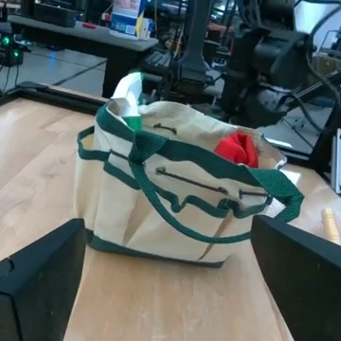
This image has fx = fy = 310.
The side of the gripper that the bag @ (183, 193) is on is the right.
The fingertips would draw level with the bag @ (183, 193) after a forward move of 13.6 cm.
